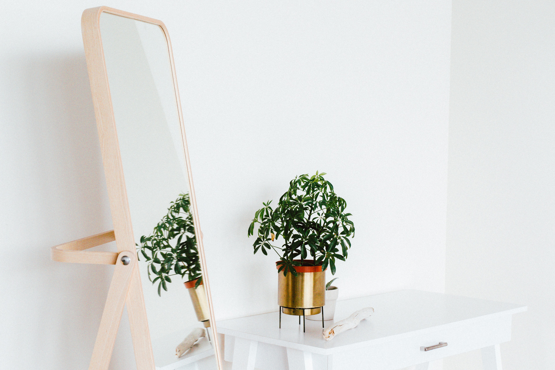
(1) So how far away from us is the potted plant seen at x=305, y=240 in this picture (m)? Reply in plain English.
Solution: Depth: 2.36 metres.
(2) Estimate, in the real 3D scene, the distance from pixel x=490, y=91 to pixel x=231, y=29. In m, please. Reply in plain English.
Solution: ~1.20 metres
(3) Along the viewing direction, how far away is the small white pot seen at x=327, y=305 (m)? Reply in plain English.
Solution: I'd estimate 2.50 metres.
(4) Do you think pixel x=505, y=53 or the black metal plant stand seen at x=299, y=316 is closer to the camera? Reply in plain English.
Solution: The nearer one is the black metal plant stand seen at x=299, y=316.
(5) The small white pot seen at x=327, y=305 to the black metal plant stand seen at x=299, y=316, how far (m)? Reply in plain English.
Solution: Close to 0.11 metres.
